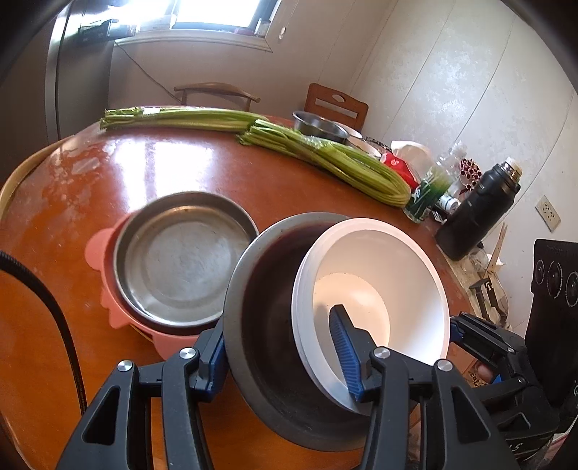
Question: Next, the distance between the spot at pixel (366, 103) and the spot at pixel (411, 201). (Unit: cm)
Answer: 107.8

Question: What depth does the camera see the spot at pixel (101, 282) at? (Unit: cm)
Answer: 16.4

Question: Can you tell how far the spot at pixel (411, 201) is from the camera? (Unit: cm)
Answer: 45.7

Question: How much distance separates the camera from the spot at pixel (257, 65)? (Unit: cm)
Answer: 92.7

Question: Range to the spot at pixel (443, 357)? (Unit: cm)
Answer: 10.0

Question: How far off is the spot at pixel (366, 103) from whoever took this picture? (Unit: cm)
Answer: 111.5

